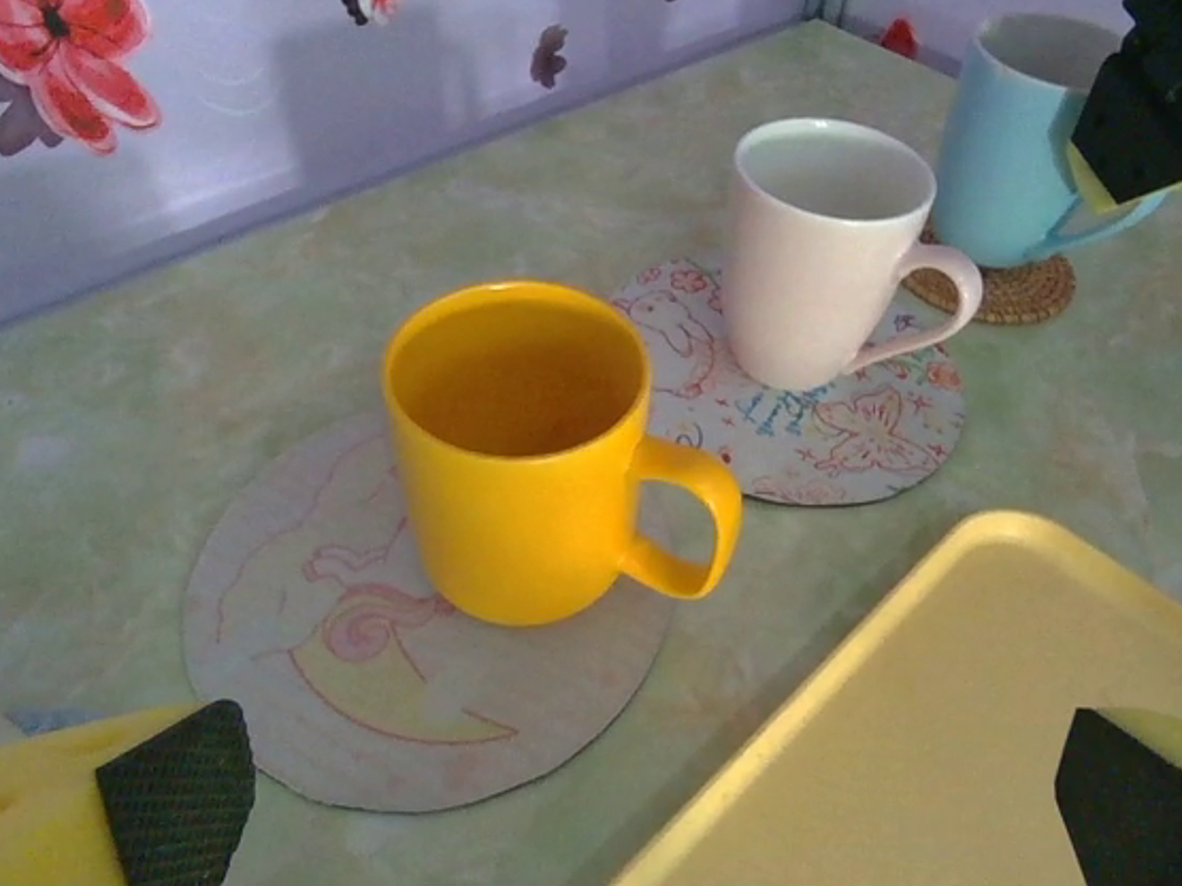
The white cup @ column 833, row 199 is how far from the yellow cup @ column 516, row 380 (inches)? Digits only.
7.0
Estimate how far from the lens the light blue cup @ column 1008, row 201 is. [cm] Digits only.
40.6
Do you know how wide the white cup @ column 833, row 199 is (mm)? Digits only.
92
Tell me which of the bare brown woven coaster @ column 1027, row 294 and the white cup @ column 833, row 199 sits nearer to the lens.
white cup
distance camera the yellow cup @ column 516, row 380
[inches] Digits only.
11.7
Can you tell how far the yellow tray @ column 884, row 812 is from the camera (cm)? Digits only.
26.6
